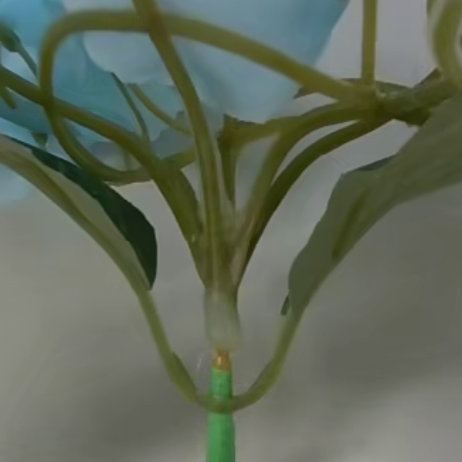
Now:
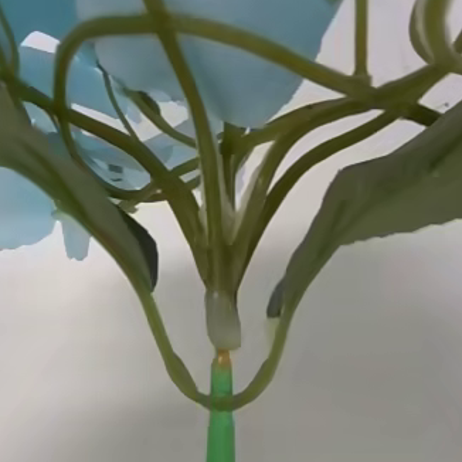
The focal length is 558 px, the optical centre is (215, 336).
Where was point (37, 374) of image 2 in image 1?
out of view
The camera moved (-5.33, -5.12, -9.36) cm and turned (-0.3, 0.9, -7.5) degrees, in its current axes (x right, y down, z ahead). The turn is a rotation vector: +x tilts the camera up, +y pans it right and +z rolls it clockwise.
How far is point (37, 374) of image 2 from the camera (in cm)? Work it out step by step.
Same point in image 1: out of view, so can't triangulate
Estimated depth: about 21.8 cm
